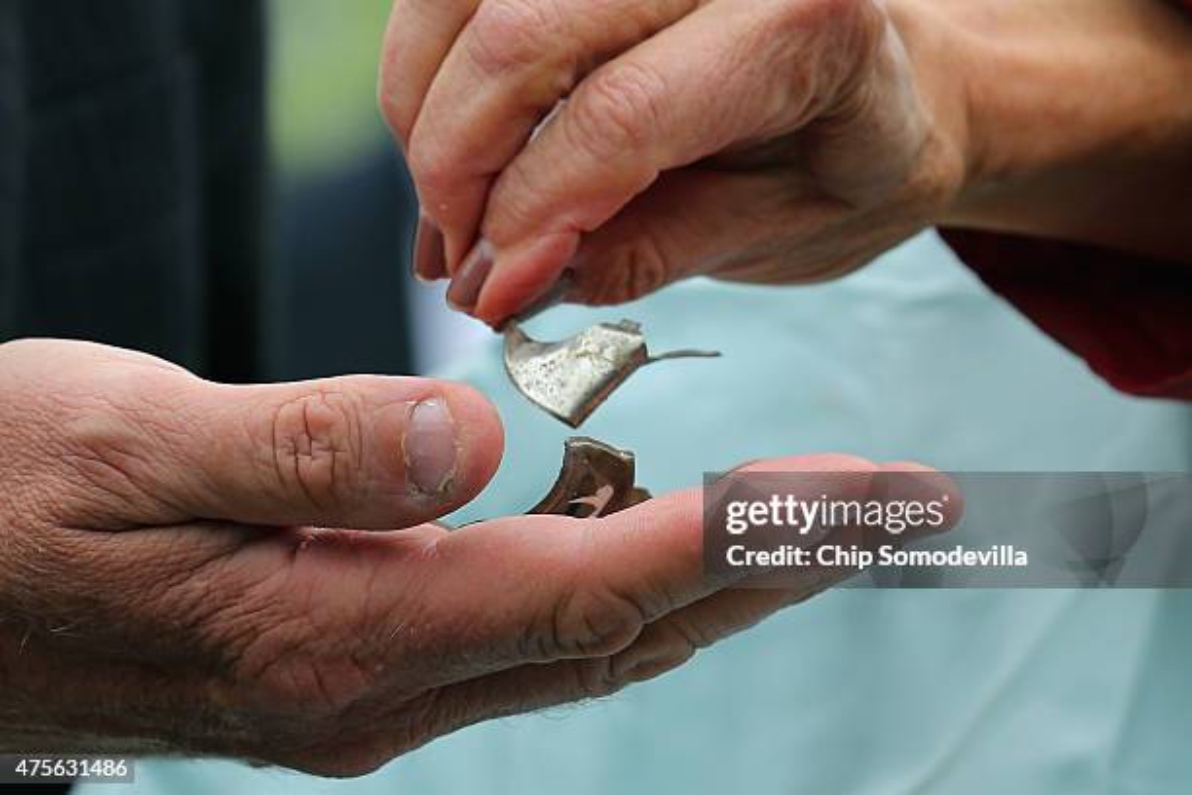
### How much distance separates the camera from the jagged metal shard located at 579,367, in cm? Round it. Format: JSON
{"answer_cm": 46}

